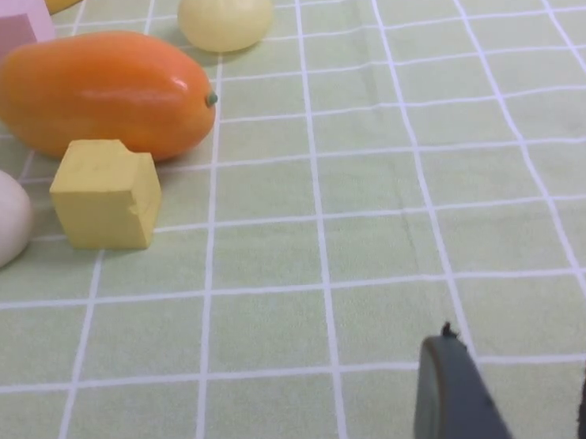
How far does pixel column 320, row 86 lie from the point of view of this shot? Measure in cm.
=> 37.1 centimeters.
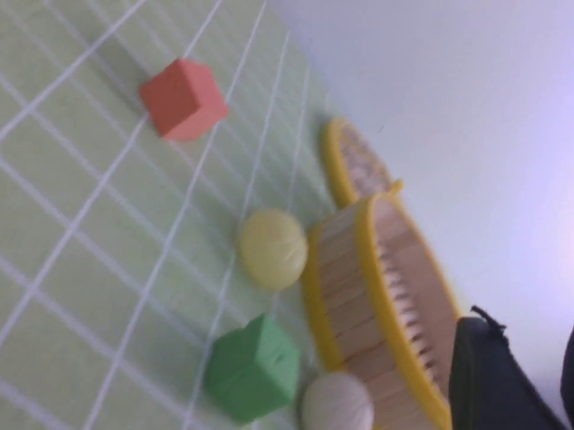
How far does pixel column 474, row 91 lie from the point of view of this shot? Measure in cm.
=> 74.5 centimeters.
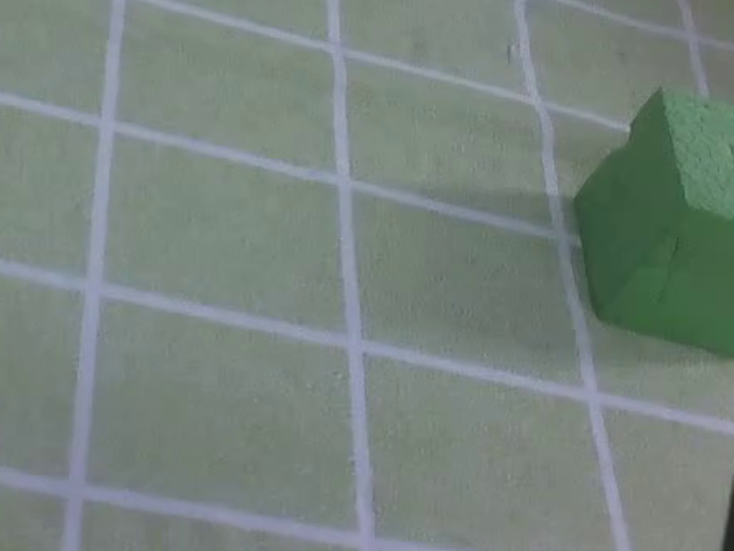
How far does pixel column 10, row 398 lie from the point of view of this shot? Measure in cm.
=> 22.6 centimeters.
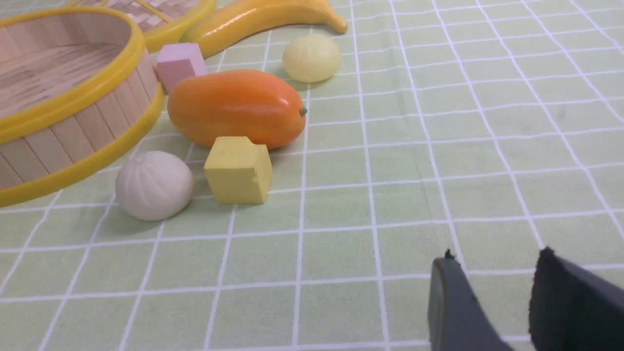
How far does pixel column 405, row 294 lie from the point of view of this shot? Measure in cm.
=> 24.3 centimeters.
